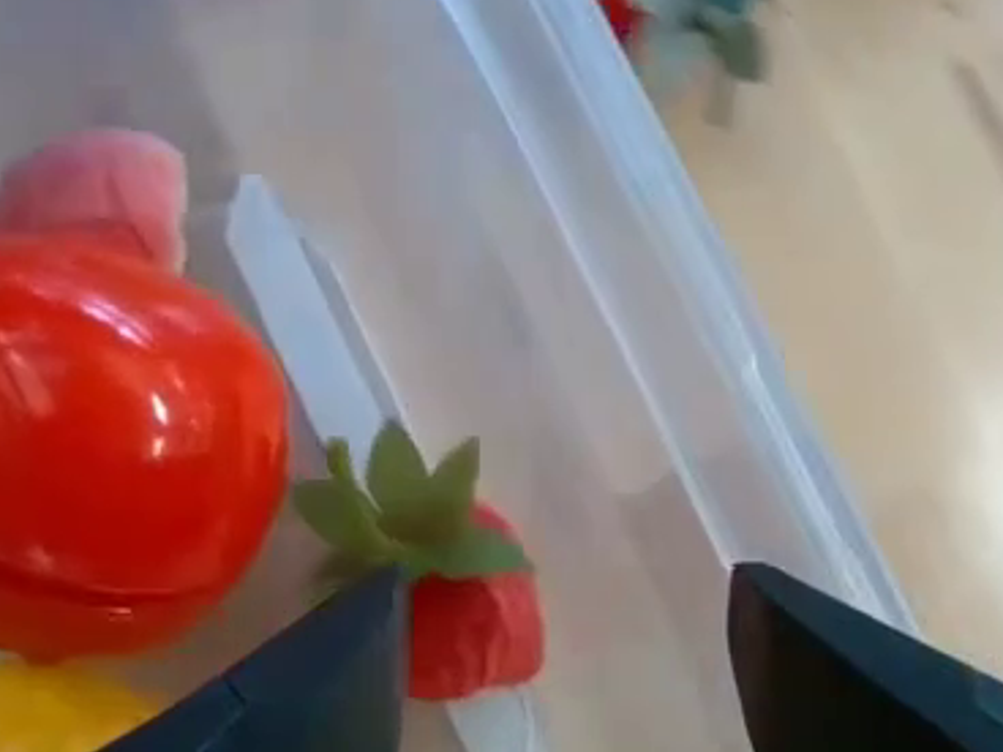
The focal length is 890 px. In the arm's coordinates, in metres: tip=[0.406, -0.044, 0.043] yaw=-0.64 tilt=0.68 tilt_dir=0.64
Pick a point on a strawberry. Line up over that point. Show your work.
Strawberry: pixel (464, 611)
Where the gripper would land: (510, 626)
Offset right in the image ≈ -0.008 m
Offset up in the image ≈ 0.003 m
Image right, in the arm's axes = (cos(yaw), sin(yaw)) = (cos(-0.64), sin(-0.64)) = (0.802, -0.597)
Image up, in the arm's axes = (-sin(yaw), cos(yaw)) = (0.597, 0.802)
Move = offset right × image right + offset up × image up = -0.008 × (0.802, -0.597) + 0.003 × (0.597, 0.802) = (-0.005, 0.007) m
New position = tip + move = (0.406, -0.044) + (-0.005, 0.007) = (0.401, -0.037) m
Length of the move = √((-0.005)² + 0.007²) = 0.009 m
Lined up to begin with (within 0.02 m)? 0.009 < 0.02, so yes
